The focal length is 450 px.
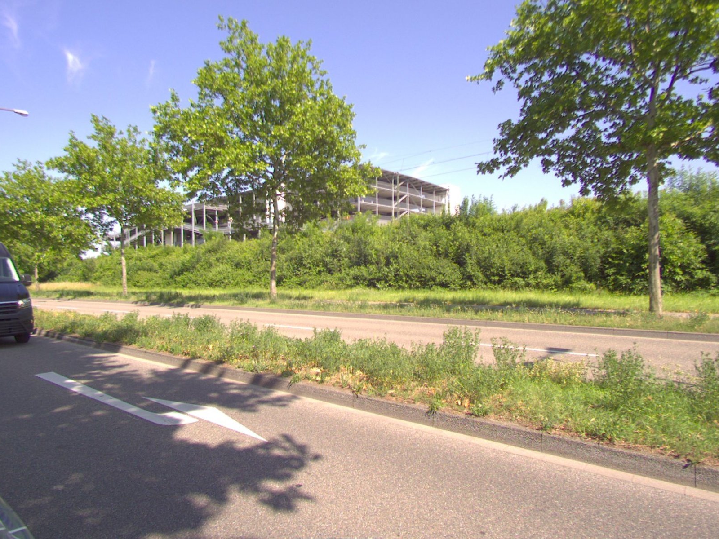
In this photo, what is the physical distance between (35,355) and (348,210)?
14.5 m

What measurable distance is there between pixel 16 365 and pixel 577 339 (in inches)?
430

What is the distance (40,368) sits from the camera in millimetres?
7573

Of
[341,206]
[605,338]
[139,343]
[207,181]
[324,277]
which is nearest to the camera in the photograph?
[139,343]

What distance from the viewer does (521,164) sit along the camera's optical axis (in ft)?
48.6

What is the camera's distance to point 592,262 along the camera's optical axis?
2284 centimetres

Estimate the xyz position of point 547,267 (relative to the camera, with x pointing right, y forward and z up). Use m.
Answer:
(9.94, 24.34, 0.11)

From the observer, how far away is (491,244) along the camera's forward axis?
27.7 metres

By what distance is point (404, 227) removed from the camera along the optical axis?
3736 centimetres

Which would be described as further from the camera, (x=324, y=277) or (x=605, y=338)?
(x=324, y=277)

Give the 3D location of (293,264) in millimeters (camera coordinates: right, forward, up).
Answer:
(-5494, 36732, 405)

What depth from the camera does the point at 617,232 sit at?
25.1 meters

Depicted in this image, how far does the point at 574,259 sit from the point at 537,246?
208 cm

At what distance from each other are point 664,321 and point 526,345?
3944mm

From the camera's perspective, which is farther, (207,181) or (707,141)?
(207,181)

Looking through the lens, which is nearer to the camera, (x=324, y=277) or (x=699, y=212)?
(x=699, y=212)

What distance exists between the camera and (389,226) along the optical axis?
39848 mm

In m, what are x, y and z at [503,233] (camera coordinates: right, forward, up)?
(8.79, 27.84, 2.12)

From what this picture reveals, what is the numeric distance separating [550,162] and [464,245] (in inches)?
518

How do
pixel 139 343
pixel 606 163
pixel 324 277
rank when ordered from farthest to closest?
1. pixel 324 277
2. pixel 606 163
3. pixel 139 343

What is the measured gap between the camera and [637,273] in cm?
2159

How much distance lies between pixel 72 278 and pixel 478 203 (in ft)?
227

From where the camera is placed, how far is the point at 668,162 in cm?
1384
